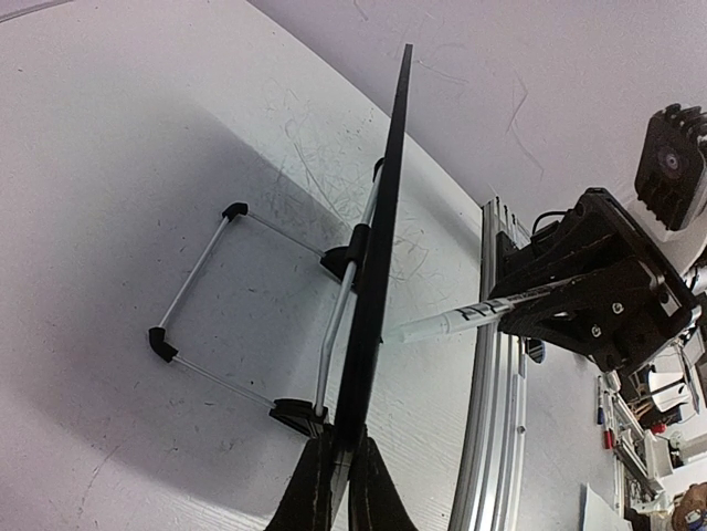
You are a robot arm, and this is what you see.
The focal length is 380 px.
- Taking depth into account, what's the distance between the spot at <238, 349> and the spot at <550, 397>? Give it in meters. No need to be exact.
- 0.50 m
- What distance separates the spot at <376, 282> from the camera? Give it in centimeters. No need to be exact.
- 9 cm
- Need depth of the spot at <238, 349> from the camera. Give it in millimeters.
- 270 mm
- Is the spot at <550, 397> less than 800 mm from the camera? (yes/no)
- Yes
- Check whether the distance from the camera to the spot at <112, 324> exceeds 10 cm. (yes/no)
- Yes
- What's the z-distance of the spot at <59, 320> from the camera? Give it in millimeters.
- 194 mm
